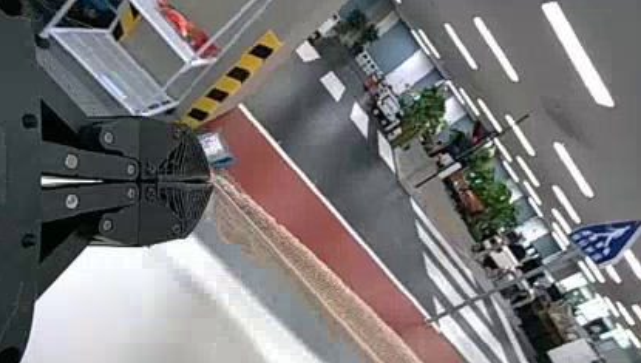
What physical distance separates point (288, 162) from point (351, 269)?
1.07 metres

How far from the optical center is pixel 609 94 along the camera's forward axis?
3354 mm

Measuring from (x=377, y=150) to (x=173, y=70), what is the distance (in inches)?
201.24

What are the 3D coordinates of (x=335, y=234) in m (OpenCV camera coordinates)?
(0.134, 0.456, 2.911)

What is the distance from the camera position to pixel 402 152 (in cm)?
841.9

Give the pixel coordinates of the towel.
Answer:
[303,275]

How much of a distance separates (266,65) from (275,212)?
980 millimetres

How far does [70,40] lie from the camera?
1645 millimetres

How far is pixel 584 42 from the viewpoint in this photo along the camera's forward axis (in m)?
3.15

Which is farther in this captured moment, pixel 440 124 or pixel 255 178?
pixel 440 124

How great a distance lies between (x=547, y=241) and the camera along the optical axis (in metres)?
8.97

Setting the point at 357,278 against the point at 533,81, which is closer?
the point at 357,278

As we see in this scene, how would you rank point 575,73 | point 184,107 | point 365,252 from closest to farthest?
point 184,107 → point 365,252 → point 575,73

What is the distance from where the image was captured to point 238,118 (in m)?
2.76

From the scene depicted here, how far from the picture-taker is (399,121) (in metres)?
9.02

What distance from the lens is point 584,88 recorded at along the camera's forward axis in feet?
12.36

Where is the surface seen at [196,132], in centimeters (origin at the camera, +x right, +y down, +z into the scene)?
(-81.4, -32.6, 220.0)

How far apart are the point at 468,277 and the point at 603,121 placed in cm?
341.5
